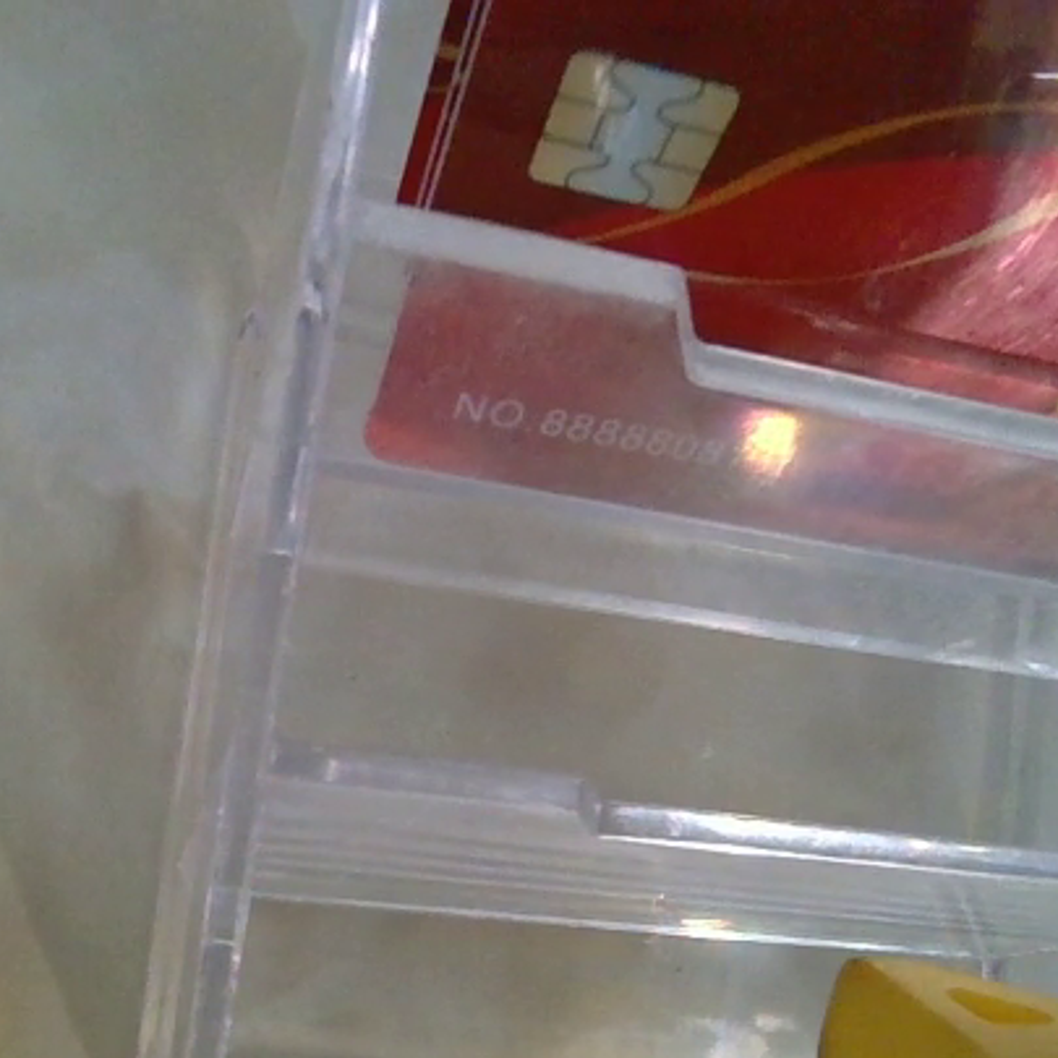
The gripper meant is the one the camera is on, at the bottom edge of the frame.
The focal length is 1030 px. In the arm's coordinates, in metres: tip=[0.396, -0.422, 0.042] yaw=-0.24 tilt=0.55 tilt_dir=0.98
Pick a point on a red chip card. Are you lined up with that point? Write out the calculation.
Red chip card: pixel (920, 184)
Where the gripper would land: (344, 947)
Error right in the image ≈ 0.026 m
Error up in the image ≈ 0.061 m
Image right, in the arm's axes = (cos(yaw), sin(yaw)) = (cos(-0.24), sin(-0.24)) = (0.971, -0.238)
Image up, in the arm's axes = (-sin(yaw), cos(yaw)) = (0.238, 0.971)
Move = error right × image right + error up × image up = 0.026 × (0.971, -0.238) + 0.061 × (0.238, 0.971) = (0.040, 0.053) m
Goal = tip + move = (0.396, -0.422) + (0.040, 0.053) = (0.436, -0.369) m
Length of the move = √(0.040² + 0.053²) = 0.066 m
Lined up (within 0.02 m)? 0.066 ≥ 0.02, so no
